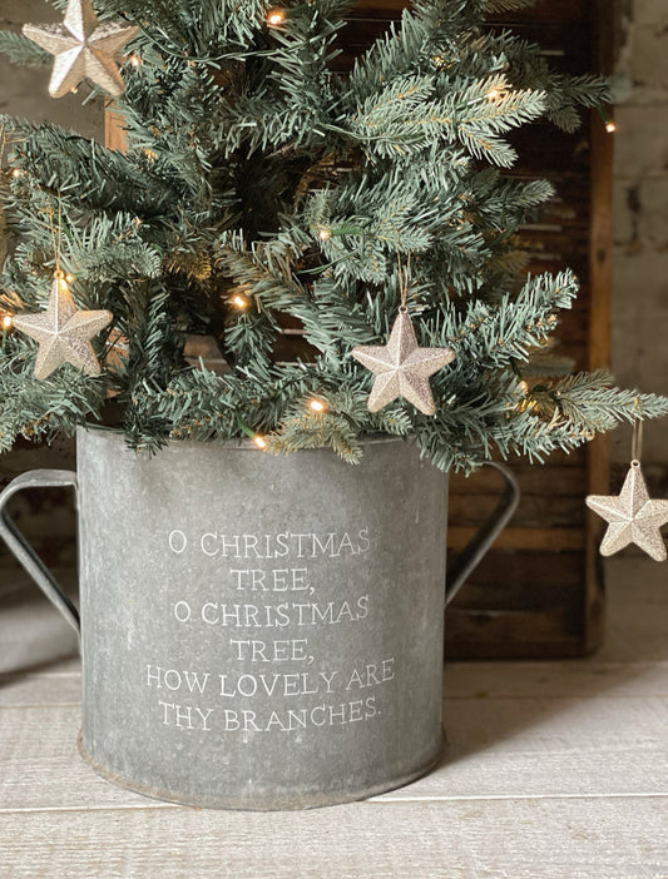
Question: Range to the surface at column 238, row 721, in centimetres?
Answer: approximately 90.1 centimetres

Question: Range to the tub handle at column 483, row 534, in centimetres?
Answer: approximately 100.3 centimetres

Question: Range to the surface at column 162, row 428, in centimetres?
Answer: approximately 88.3 centimetres

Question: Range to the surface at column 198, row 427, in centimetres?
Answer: approximately 86.7 centimetres

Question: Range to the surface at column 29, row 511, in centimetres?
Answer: approximately 131.4 centimetres

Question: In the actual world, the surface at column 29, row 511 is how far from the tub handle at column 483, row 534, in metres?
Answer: approximately 0.462 metres

